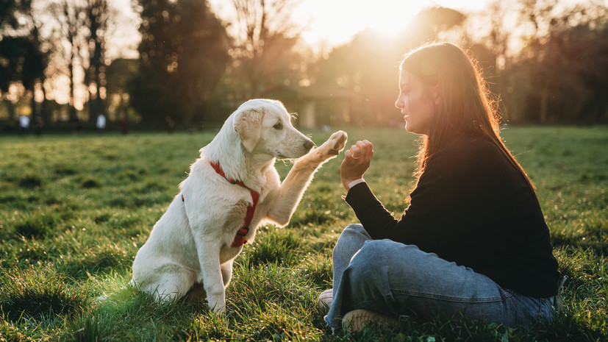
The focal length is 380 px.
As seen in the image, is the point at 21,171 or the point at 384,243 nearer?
the point at 384,243

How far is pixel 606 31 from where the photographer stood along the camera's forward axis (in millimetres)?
50438

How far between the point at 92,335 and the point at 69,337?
0.17 meters

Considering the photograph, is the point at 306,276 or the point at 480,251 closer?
the point at 480,251

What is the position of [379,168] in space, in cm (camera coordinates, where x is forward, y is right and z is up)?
(1063, 210, 8)

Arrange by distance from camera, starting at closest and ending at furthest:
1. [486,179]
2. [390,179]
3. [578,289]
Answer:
1. [486,179]
2. [578,289]
3. [390,179]

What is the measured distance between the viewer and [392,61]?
4719 cm

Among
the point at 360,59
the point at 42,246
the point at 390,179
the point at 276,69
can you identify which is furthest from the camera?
the point at 360,59

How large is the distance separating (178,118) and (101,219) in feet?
131

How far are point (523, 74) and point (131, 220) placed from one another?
54.2m

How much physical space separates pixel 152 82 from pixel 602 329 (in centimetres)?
4477

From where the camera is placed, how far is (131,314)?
2.79 meters

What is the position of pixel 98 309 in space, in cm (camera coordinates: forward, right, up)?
(288, -154, -104)

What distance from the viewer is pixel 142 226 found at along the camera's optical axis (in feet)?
17.2

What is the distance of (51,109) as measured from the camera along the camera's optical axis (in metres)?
63.1

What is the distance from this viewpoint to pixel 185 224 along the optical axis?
3166 mm

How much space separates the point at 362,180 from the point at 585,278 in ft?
7.14

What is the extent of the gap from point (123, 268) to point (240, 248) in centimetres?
152

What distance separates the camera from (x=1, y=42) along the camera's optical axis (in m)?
38.4

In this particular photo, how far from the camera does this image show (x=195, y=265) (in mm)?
3209

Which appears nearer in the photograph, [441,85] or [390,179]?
[441,85]

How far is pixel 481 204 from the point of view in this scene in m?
2.13

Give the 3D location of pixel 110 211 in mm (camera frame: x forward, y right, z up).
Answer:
(6207, -3128, -654)
